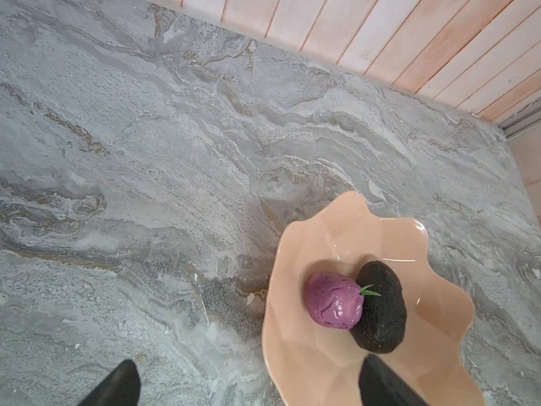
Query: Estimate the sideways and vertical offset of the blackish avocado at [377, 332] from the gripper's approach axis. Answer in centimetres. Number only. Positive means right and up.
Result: [12.9, -11.9]
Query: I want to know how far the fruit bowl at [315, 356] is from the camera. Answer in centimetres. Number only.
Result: 27.3
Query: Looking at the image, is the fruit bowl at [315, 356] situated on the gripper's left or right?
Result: right
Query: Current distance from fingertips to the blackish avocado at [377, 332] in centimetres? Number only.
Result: 21.4
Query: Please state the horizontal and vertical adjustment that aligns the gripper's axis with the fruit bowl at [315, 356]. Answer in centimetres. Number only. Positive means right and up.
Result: [7.1, -15.2]
